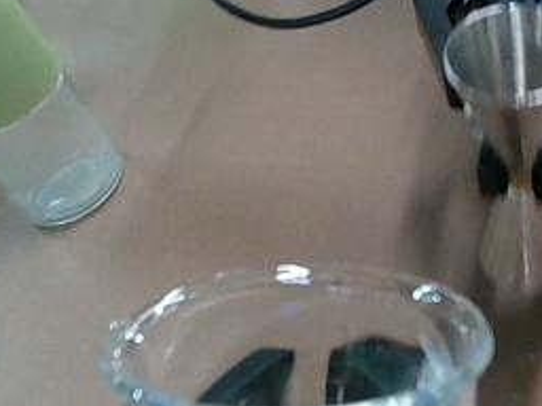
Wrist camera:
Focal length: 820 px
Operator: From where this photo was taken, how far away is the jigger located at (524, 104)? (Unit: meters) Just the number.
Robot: 0.252
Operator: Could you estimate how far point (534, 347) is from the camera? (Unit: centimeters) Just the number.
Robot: 36.8
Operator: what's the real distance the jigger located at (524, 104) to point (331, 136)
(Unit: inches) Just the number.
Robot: 10.4
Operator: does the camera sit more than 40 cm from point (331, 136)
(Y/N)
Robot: Y
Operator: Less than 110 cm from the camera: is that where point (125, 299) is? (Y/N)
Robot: Y
